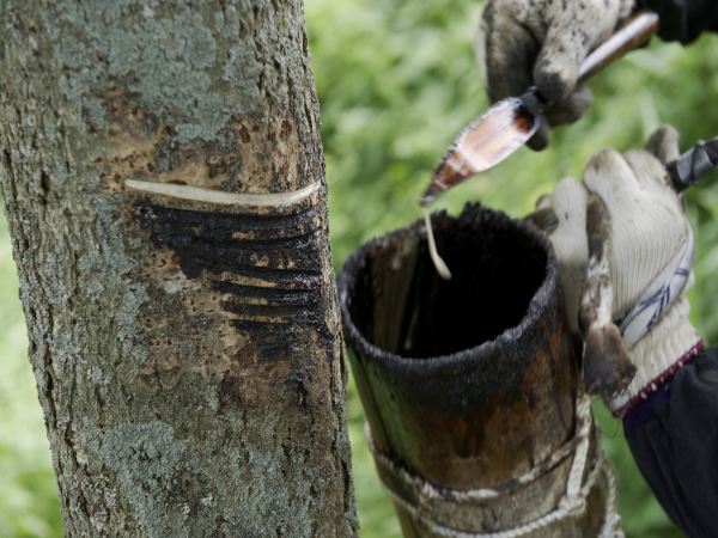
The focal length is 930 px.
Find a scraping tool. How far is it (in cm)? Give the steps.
Location: (524, 115)
Edges: (421, 199), (656, 14)
Apparent size = √((656 − 421)² + (199 − 14)²) = 299 px
Physical size ≈ 15.3 cm
Depth = focal length × physical size / apparent size = 930 × 15.3 / 299 = 47.6 cm
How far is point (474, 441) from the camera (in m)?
0.418
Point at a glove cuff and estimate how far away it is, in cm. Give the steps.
Location: (659, 356)
Edges: (616, 416), (689, 304)
Apparent size = √((689 − 616)² + (416 − 304)²) = 134 px
Physical size ≈ 6.7 cm
Depth = focal length × physical size / apparent size = 930 × 6.7 / 134 = 46.5 cm
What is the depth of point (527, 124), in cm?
48.7
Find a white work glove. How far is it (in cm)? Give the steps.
Location: (634, 257)
Edges: (615, 152), (656, 386)
Apparent size = √((656 − 615)² + (386 − 152)²) = 238 px
Physical size ≈ 11.9 cm
Depth = focal length × physical size / apparent size = 930 × 11.9 / 238 = 46.5 cm
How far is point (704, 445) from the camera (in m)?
0.433
